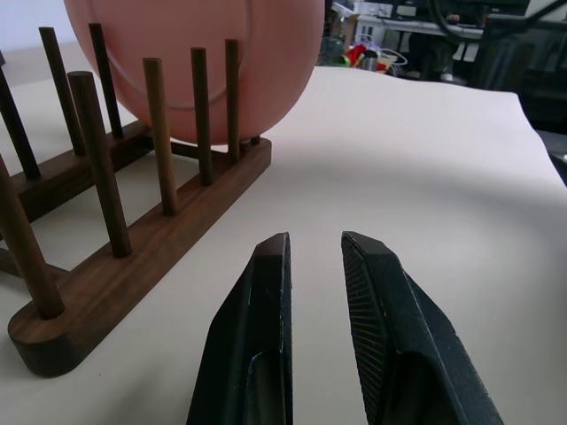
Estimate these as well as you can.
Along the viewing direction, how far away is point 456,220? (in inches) ~9.4 inches
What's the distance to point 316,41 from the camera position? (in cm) ~21.6 centimetres
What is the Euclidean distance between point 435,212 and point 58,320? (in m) ~0.227 metres
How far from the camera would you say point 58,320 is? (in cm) ~12.9 centimetres
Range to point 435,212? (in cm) ~24.5 centimetres
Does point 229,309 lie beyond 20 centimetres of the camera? no
